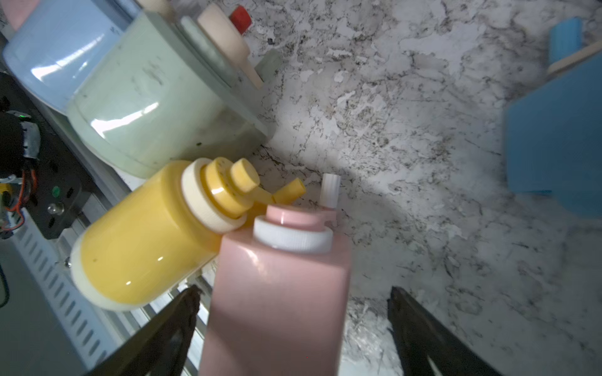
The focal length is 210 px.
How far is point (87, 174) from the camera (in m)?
0.206
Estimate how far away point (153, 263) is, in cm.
8.5
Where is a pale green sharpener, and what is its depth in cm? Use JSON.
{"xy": [146, 104], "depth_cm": 8.6}
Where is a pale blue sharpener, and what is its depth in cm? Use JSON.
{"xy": [55, 49], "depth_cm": 10.2}
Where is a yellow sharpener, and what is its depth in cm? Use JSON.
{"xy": [140, 234], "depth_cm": 8.3}
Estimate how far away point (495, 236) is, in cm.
12.4
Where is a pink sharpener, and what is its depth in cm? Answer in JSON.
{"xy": [276, 309], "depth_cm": 7.7}
